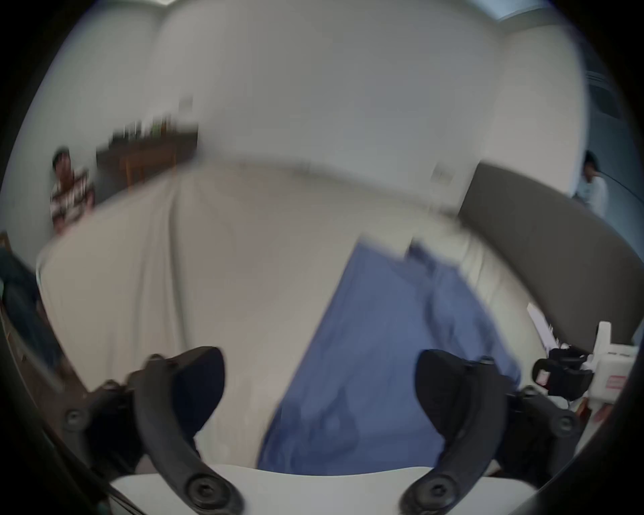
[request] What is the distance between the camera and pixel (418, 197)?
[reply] ~130.8 centimetres
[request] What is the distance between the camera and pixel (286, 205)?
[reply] ~68.0 centimetres
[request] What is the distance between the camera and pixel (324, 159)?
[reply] ~125.7 centimetres
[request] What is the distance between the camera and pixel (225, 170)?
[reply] ~98.5 centimetres
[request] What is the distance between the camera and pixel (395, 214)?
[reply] ~89.7 centimetres
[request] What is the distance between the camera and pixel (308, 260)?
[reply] ~44.2 centimetres
